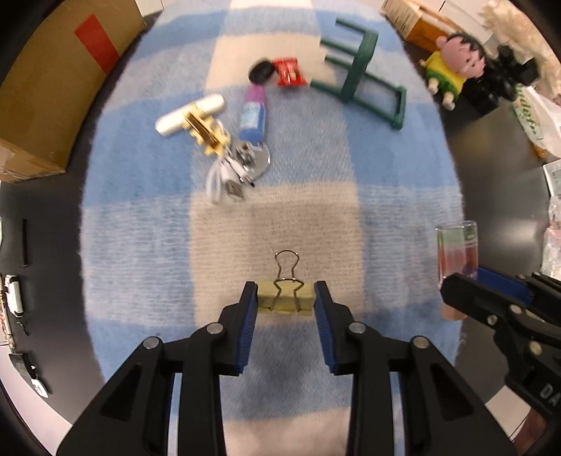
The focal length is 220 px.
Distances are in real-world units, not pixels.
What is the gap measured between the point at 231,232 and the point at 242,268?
0.089ft

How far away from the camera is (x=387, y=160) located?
16.6 cm

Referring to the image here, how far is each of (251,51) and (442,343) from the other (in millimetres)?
365

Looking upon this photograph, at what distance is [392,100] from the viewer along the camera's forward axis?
0.575ft

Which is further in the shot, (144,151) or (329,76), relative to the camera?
(329,76)

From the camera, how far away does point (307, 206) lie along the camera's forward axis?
0.16 meters

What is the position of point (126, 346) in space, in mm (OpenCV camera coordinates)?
(-139, 101, 130)

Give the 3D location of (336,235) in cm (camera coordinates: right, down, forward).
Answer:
(3.8, 0.3, 15.5)

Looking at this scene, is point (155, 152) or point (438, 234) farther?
point (155, 152)

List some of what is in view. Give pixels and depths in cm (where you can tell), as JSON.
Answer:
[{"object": "green toy chair", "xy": [353, 77], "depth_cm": 13.7}, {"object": "white tube", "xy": [172, 121], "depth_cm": 14.5}, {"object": "yellow shirt", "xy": [452, 74]}, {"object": "red wrapper", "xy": [289, 72], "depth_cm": 15.3}, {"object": "black ring", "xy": [261, 72]}, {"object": "brown cardboard box", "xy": [53, 88]}]

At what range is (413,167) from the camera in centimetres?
16.9

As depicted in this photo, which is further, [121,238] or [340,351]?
[121,238]

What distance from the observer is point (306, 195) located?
157mm

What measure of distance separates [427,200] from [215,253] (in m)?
0.19

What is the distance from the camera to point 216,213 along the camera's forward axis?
0.15 m

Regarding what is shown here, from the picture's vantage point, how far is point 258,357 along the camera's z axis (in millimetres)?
141

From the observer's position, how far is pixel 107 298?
5.22 inches

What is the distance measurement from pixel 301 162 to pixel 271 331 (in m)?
0.13
